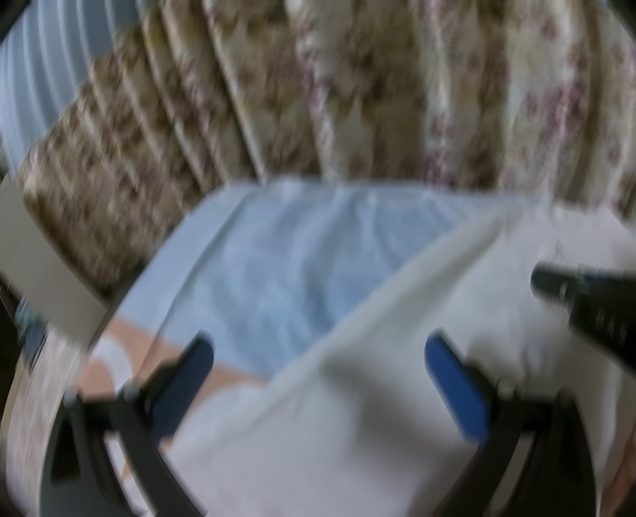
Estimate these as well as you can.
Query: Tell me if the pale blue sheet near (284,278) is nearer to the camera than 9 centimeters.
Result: no
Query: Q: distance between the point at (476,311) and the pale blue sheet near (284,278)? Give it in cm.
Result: Roughly 15.5 centimeters in a straight line.
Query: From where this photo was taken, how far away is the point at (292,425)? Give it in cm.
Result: Maybe 13.1 centimeters.
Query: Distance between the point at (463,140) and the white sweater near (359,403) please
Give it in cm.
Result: ~46.5 centimeters
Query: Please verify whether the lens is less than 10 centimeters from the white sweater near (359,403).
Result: no
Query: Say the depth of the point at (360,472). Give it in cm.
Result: Maybe 10.3 centimeters.
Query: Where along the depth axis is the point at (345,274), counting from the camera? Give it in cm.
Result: That's 20.5 centimeters.
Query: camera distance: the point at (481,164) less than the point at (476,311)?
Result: no
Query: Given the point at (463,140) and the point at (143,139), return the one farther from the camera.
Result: Probably the point at (143,139).
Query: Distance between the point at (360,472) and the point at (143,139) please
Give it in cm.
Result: It comes to 81.0 centimeters.
